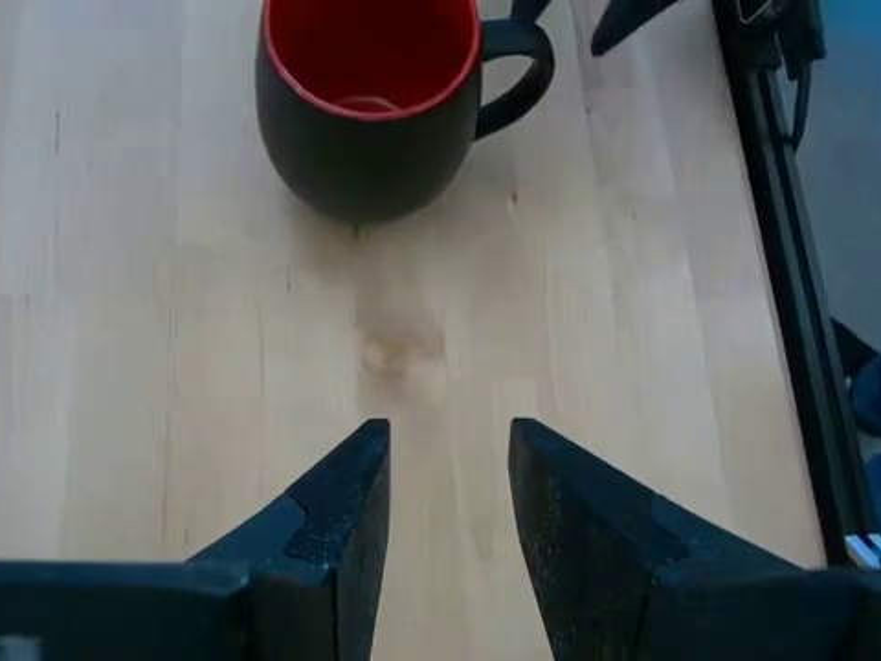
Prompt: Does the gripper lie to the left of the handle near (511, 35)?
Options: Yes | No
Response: Yes

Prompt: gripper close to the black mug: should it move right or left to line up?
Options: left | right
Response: left

